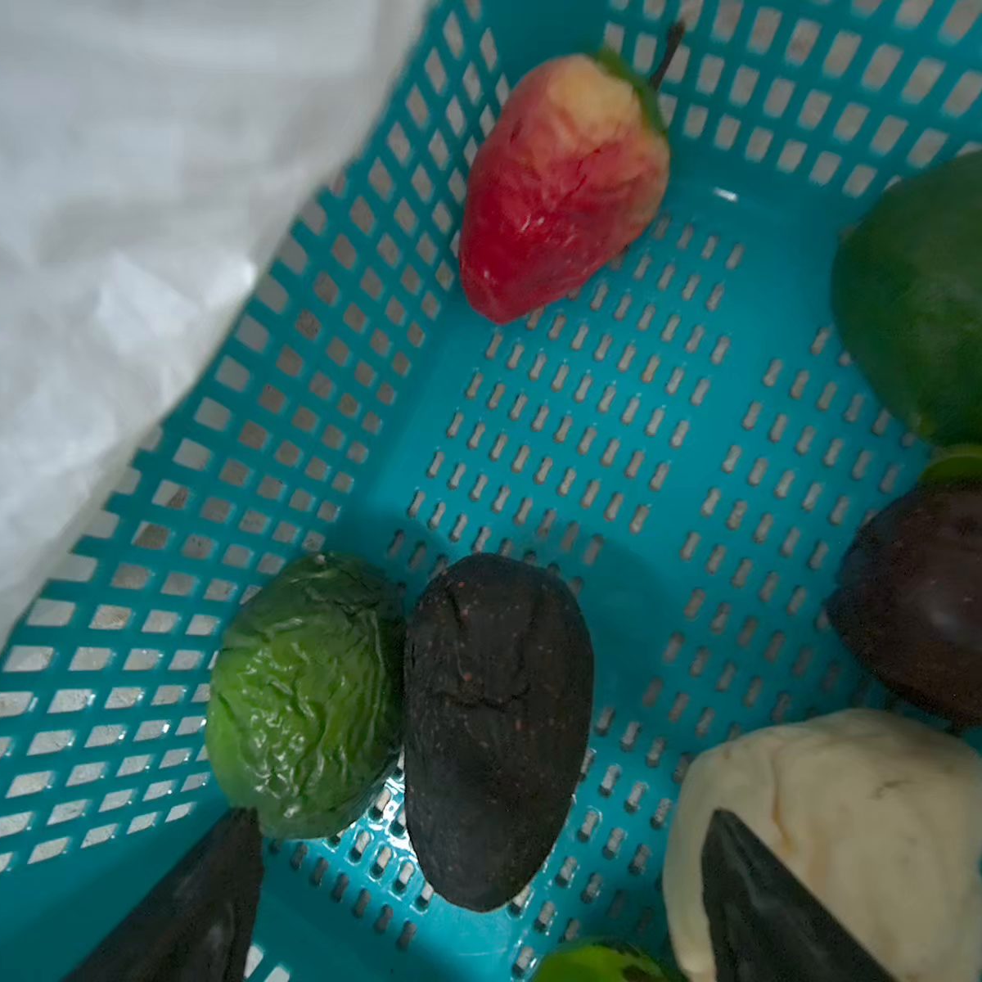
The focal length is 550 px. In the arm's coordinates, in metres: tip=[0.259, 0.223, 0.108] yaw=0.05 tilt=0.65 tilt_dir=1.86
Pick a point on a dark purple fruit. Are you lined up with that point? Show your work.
Dark purple fruit: pixel (497, 666)
Where the gripper would land if lowered vertically: (509, 770)
Gap right in the picture ≈ -0.003 m
Gap up in the picture ≈ 0.023 m
Picture right, in the arm's axes = (cos(yaw), sin(yaw)) = (cos(0.05), sin(0.05)) = (0.999, 0.050)
Picture up, in the arm's axes = (-sin(yaw), cos(yaw)) = (-0.050, 0.999)
Move = gap right × picture right + gap up × picture up = -0.003 × (0.999, 0.050) + 0.023 × (-0.050, 0.999) = (-0.004, 0.023) m
Goal = tip + move = (0.259, 0.223) + (-0.004, 0.023) = (0.255, 0.246) m
Length of the move = √((-0.004)² + 0.023²) = 0.023 m
Lined up (within 0.02 m)? 0.023 ≥ 0.02, so no
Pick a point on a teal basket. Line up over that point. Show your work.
Teal basket: pixel (655, 438)
Where the gripper would land if lowered vertically: (509, 770)
Gap right in the picture ≈ 0.046 m
Gap up in the picture ≈ 0.090 m
Picture right, in the arm's axes = (cos(yaw), sin(yaw)) = (cos(0.05), sin(0.05)) = (0.999, 0.050)
Picture up, in the arm's axes = (-sin(yaw), cos(yaw)) = (-0.050, 0.999)
Move = gap right × picture right + gap up × picture up = 0.046 × (0.999, 0.050) + 0.090 × (-0.050, 0.999) = (0.041, 0.092) m
Goal = tip + move = (0.259, 0.223) + (0.041, 0.092) = (0.300, 0.315) m
Length of the move = √(0.041² + 0.092²) = 0.101 m
Already lined up (within 0.02 m)? 0.101 ≥ 0.02, so no
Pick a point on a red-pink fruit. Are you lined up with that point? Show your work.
Red-pink fruit: pixel (569, 175)
Where the gripper would land if lowered vertically: (509, 770)
Gap right in the picture ≈ 0.018 m
Gap up in the picture ≈ 0.145 m
Picture right, in the arm's axes = (cos(yaw), sin(yaw)) = (cos(0.05), sin(0.05)) = (0.999, 0.050)
Picture up, in the arm's axes = (-sin(yaw), cos(yaw)) = (-0.050, 0.999)
Move = gap right × picture right + gap up × picture up = 0.018 × (0.999, 0.050) + 0.145 × (-0.050, 0.999) = (0.011, 0.146) m
Goal = tip + move = (0.259, 0.223) + (0.011, 0.146) = (0.270, 0.369) m
Length of the move = √(0.011² + 0.146²) = 0.146 m
Lined up (within 0.02 m)? 0.146 ≥ 0.02, so no
